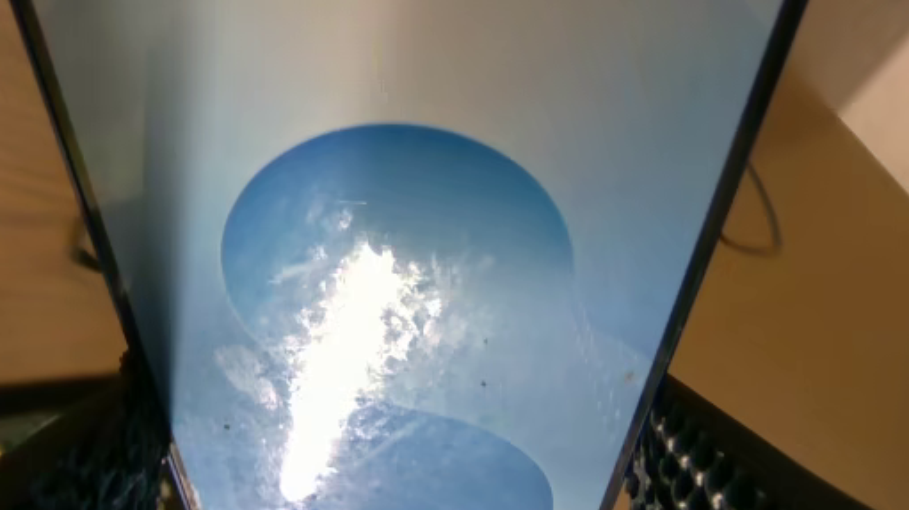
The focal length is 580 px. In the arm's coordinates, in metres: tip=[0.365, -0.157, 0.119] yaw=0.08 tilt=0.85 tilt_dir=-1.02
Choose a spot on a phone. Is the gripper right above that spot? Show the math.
Phone: pixel (406, 80)
Where the gripper would land: (395, 400)
Gap right in the image: about 0.016 m
Gap up in the image: about 0.046 m
Image right, in the arm's axes = (cos(yaw), sin(yaw)) = (cos(0.08), sin(0.08)) = (0.997, 0.080)
Image up, in the arm's axes = (-sin(yaw), cos(yaw)) = (-0.080, 0.997)
Move = gap right * image right + gap up * image up = 0.016 * (0.997, 0.080) + 0.046 * (-0.080, 0.997) = (0.012, 0.047) m
Target = tip + move = (0.365, -0.157) + (0.012, 0.047) = (0.377, -0.110) m
Length of the move = sqrt(0.012^2 + 0.047^2) = 0.049 m
Lined up (within 0.02 m)? 0.049 >= 0.02, so no
